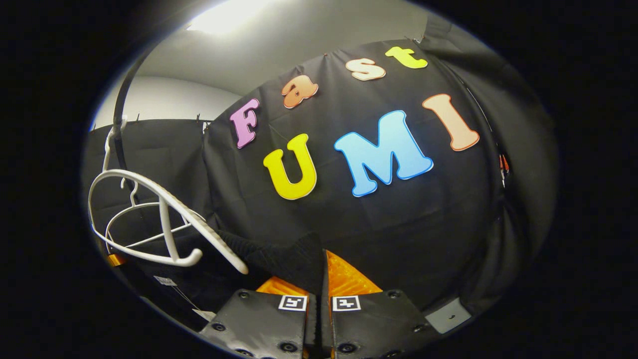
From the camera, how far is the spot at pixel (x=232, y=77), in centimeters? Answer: 157.9 cm.
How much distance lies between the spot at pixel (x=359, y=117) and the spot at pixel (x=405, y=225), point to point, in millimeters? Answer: 543 mm.
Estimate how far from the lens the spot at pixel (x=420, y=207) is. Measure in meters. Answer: 0.528 m.
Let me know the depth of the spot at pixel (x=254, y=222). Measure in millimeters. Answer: 781 mm.
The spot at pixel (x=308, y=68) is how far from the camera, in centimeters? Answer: 75.9 cm.
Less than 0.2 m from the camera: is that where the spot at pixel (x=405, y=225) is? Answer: Nope.
